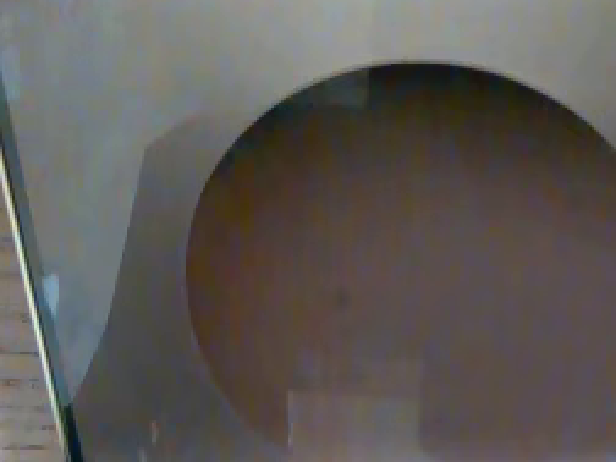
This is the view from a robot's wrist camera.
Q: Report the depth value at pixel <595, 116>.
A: Roughly 2.8 inches
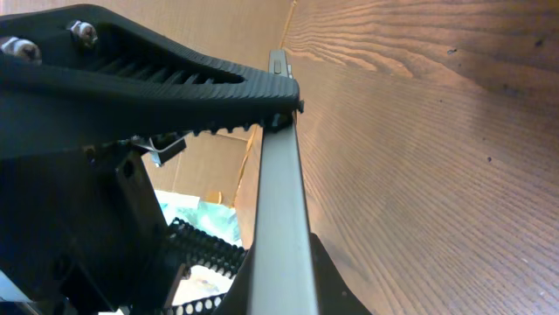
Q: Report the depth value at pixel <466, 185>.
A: Roughly 7.5 inches
